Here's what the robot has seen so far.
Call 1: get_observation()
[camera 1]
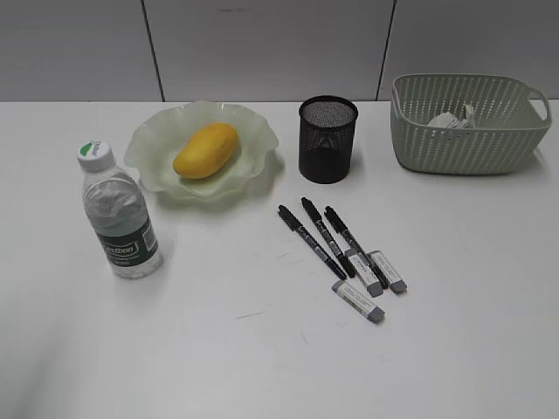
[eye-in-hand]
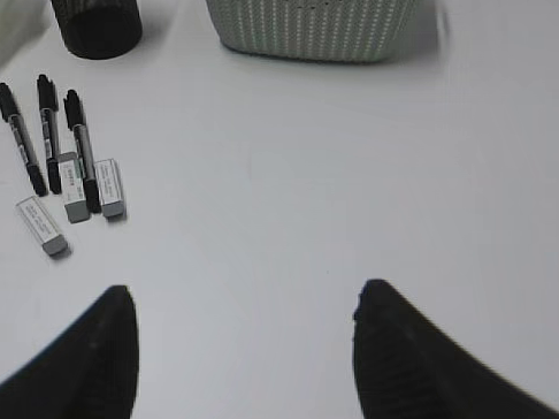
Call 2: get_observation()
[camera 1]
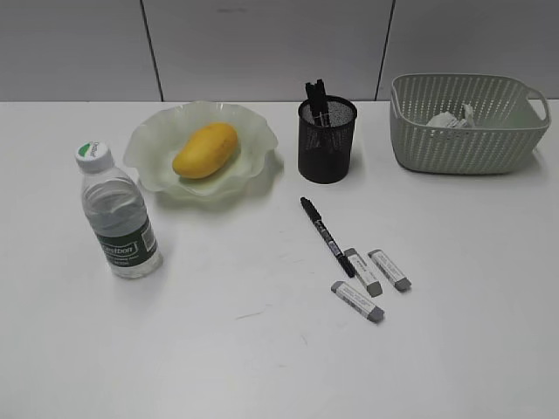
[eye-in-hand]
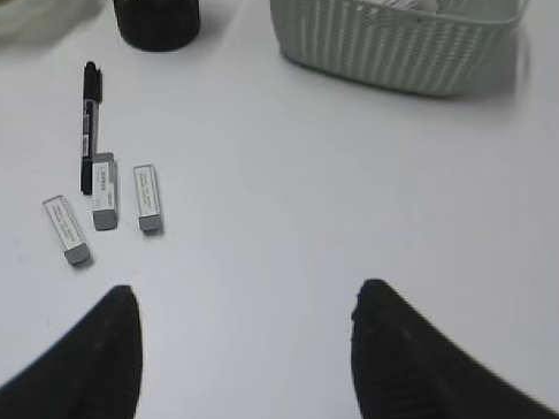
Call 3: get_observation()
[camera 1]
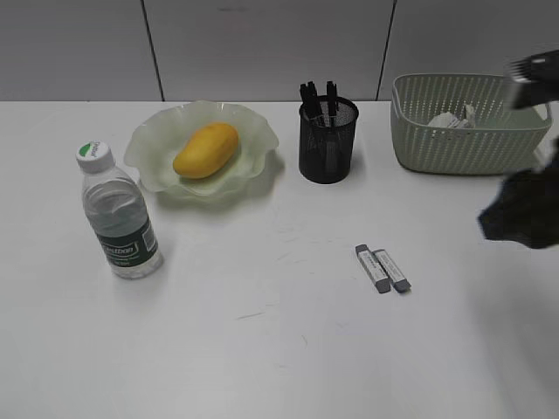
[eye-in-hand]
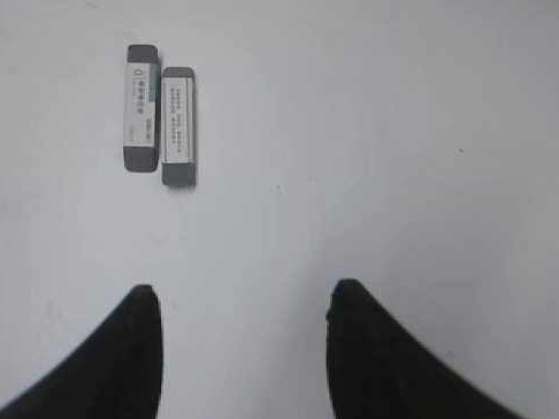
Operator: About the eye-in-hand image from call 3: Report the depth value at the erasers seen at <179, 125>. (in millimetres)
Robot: Around 265 millimetres.
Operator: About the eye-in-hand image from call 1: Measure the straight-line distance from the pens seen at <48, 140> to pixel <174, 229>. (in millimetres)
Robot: Around 135 millimetres.
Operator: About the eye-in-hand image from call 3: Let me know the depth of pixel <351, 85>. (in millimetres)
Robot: Around 281 millimetres.
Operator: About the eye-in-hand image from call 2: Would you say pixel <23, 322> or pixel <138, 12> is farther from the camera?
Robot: Pixel <138, 12>.
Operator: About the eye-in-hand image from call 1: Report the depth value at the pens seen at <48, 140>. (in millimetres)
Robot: Around 448 millimetres.
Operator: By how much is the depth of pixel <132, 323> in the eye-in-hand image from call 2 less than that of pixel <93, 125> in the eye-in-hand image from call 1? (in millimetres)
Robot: 358 millimetres.
